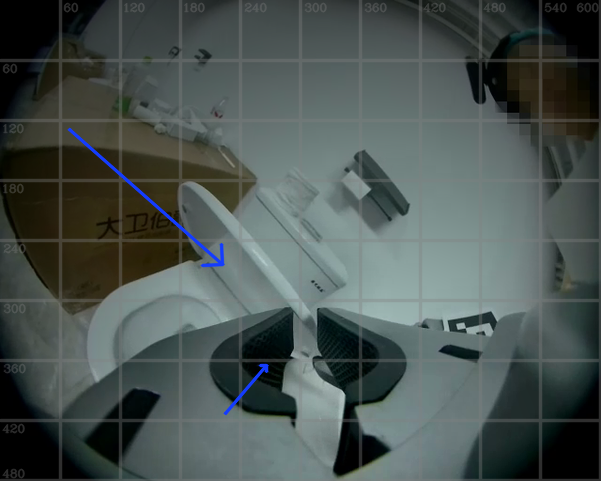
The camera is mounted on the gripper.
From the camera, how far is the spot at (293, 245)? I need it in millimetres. around 366 millimeters
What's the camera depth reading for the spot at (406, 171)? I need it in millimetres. around 478 millimeters
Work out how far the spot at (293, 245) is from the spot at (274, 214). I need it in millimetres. around 95 millimeters
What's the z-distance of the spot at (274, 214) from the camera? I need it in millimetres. around 365 millimeters
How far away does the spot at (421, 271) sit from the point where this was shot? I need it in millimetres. around 549 millimeters
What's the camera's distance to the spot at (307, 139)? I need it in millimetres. around 549 millimeters
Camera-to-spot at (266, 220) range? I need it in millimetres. around 374 millimeters
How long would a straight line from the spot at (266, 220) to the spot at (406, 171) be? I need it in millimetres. around 580 millimeters
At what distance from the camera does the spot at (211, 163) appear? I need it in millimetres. around 400 millimeters
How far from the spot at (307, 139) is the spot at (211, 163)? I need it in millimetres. around 405 millimeters
